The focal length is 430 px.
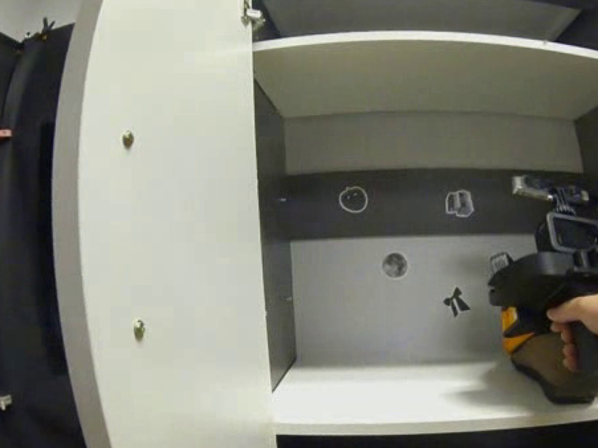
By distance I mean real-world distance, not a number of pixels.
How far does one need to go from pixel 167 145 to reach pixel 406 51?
340 mm

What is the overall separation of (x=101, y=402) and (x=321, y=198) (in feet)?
1.845

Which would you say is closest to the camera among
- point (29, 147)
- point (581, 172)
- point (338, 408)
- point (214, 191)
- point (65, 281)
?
point (65, 281)

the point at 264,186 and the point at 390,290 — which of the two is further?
the point at 390,290

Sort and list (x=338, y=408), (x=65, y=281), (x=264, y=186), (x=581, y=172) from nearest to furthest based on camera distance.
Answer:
(x=65, y=281), (x=338, y=408), (x=264, y=186), (x=581, y=172)

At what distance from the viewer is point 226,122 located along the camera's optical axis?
33.9 cm

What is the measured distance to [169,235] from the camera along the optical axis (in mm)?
223

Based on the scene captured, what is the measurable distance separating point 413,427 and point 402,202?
406mm

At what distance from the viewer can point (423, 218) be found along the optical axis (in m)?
0.650

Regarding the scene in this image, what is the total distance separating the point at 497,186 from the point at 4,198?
41.79 inches

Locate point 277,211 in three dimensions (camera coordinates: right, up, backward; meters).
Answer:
(-0.028, 0.020, -0.575)

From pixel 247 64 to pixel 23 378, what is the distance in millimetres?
913

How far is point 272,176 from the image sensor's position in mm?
552

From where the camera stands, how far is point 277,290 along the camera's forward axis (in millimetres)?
531

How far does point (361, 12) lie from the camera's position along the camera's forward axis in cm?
60.9

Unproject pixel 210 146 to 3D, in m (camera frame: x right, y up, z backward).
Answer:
(-0.063, 0.066, -0.299)

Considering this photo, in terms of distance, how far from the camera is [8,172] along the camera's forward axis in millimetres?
894

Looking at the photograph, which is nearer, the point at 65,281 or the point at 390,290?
the point at 65,281

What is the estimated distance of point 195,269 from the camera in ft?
0.826

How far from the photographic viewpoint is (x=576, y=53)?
386mm

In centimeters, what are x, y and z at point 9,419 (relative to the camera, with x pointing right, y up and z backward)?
(-69.9, -47.3, -73.1)

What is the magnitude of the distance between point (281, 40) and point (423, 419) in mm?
479
